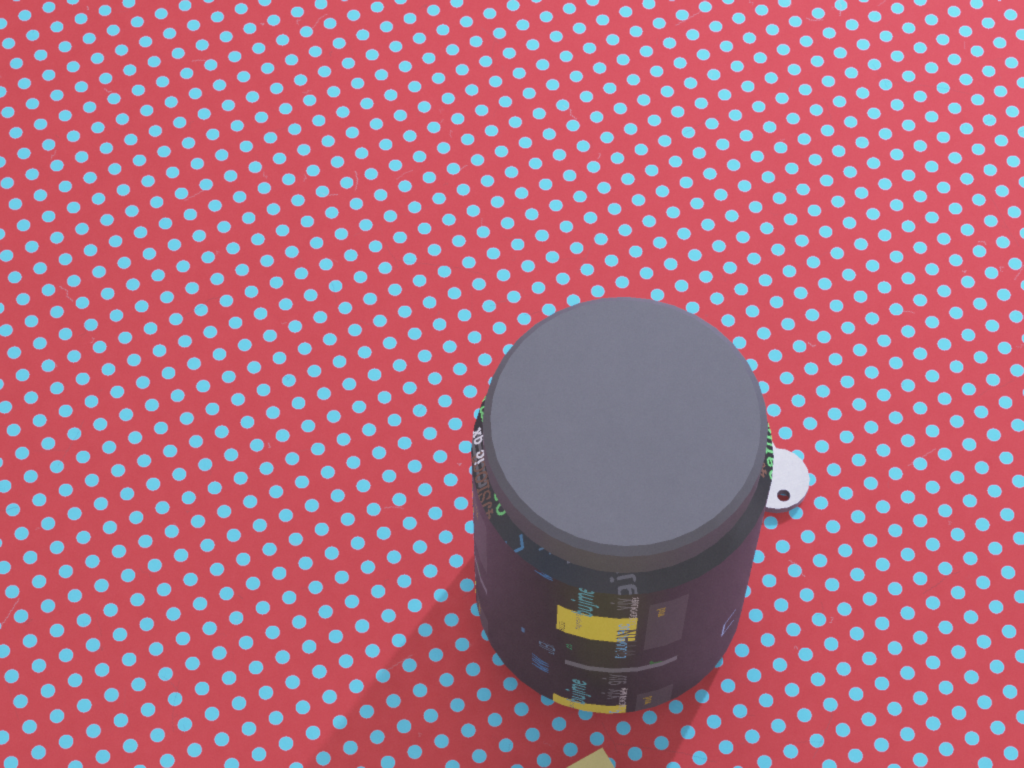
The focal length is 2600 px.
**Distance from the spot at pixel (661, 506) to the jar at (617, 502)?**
around 1.1cm

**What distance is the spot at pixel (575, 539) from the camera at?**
around 63.4cm

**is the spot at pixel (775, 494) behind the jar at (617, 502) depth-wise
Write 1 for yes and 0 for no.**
1

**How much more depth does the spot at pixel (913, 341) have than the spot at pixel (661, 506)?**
around 15.3cm

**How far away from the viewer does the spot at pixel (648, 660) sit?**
around 69.6cm

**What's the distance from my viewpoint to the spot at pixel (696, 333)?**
around 65.7cm

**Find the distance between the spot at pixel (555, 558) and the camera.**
around 64.9cm

